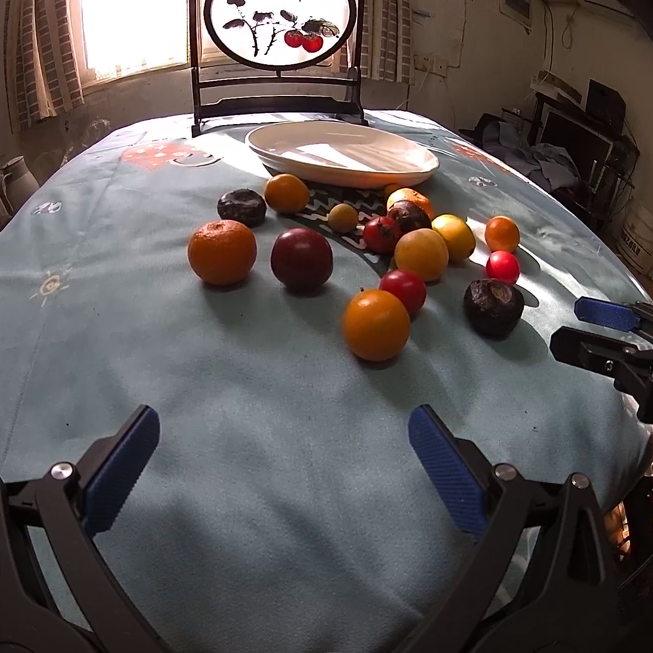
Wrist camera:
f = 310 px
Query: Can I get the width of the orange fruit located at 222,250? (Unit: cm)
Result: 4.4 centimetres
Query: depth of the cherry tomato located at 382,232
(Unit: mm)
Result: 214 millimetres
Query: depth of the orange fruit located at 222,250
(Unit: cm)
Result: 18.3 centimetres
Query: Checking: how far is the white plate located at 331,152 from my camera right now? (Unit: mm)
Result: 393 millimetres
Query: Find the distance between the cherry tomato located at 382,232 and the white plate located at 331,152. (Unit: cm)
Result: 24.9 centimetres
